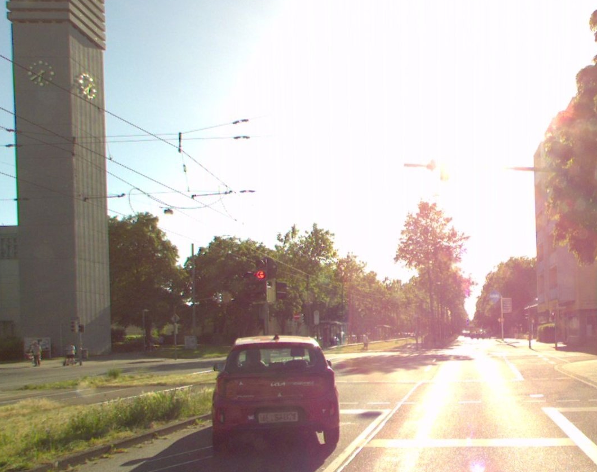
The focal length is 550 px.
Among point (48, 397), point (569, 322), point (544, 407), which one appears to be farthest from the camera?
point (569, 322)

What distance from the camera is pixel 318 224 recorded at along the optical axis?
5676 cm

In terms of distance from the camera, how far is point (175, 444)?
8005mm

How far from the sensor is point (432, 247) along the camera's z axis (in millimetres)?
51886

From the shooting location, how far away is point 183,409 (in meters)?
10.1

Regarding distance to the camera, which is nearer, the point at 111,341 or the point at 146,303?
the point at 111,341

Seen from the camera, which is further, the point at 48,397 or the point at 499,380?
the point at 48,397

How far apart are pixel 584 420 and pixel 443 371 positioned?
39.1 ft

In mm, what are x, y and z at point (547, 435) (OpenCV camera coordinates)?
(3443, 2733, 6863)

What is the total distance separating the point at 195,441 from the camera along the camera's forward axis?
8.35 metres

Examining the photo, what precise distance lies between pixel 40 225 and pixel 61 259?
11.5ft

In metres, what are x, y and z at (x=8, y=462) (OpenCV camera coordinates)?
(-3.03, 2.50, 6.88)

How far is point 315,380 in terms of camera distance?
7175mm

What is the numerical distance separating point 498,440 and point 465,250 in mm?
47685

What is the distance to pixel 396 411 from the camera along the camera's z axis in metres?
10.1

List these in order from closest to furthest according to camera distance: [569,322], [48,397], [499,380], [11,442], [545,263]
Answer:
[11,442] → [499,380] → [48,397] → [569,322] → [545,263]

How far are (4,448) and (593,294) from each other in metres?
41.2

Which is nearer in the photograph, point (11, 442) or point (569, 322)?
point (11, 442)

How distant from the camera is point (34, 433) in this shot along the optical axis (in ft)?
29.9

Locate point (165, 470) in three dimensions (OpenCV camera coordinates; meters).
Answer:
(-1.43, 2.60, 6.52)

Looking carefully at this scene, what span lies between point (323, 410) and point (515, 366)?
1595 cm

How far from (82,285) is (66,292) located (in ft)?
4.98

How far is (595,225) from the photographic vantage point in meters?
16.5
